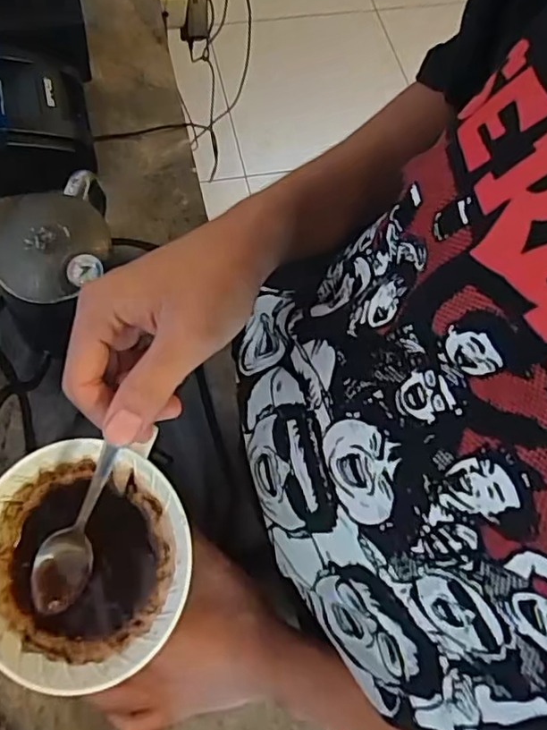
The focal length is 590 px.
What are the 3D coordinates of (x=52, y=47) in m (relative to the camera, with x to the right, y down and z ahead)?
(-0.218, -0.314, 0.509)

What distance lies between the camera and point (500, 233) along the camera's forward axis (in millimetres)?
211

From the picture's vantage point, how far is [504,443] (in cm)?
22.9

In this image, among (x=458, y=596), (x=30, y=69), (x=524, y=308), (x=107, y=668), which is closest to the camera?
(x=524, y=308)

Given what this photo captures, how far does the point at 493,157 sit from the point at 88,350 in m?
0.20

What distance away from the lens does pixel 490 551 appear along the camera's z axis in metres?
0.24

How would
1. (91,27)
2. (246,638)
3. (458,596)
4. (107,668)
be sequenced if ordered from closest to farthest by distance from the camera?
1. (458,596)
2. (107,668)
3. (246,638)
4. (91,27)

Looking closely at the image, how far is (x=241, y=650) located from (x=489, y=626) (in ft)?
0.76

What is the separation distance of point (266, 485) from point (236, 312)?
146 mm

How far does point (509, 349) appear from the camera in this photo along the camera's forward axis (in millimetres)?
218

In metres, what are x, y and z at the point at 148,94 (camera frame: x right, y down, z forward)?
(-0.139, -0.305, 0.602)

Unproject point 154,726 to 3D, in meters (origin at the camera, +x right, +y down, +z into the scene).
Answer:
(-0.087, 0.238, 0.452)

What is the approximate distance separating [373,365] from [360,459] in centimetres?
4.3

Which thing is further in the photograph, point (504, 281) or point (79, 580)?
point (79, 580)

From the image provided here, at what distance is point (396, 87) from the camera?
2095 mm

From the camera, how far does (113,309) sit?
0.909ft

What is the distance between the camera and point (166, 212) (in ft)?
1.88

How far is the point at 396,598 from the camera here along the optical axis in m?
0.31

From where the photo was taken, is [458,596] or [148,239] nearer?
[458,596]

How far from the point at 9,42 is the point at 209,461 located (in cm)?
43.2

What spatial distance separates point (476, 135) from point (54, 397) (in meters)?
0.40

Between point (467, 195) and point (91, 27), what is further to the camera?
point (91, 27)

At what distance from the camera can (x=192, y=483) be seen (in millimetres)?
491
